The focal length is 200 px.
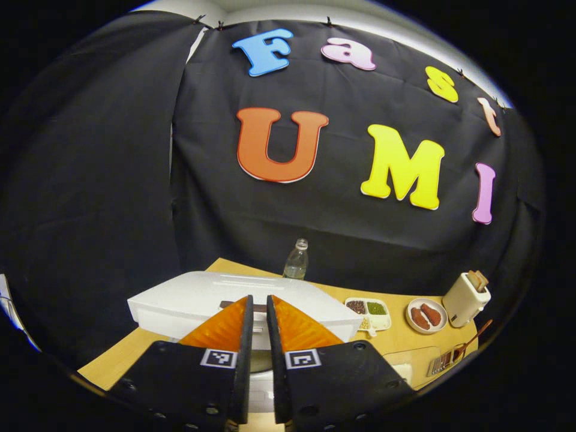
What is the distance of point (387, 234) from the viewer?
2.083ft

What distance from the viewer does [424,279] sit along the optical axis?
64.4 centimetres

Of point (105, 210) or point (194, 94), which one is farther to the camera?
point (194, 94)

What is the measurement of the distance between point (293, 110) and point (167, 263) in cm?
84.4

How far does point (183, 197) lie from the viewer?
0.684 meters

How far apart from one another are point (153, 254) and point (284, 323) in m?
0.753

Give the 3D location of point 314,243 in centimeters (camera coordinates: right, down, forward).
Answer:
(9.7, 11.3, 67.5)

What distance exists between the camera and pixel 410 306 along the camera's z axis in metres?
0.495

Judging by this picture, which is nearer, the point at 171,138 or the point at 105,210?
the point at 105,210

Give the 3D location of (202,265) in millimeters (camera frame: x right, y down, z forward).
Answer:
(-379, 254, 772)

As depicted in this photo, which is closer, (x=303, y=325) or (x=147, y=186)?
(x=303, y=325)

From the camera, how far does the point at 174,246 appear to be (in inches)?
27.68

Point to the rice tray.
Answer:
(403, 366)

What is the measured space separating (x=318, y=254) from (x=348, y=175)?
33.4 centimetres

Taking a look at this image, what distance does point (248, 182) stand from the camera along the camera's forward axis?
0.636m

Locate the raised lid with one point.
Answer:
[195,297]

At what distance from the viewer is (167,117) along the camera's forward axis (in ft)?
1.676

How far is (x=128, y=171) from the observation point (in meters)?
0.453

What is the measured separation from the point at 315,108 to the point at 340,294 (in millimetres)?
711
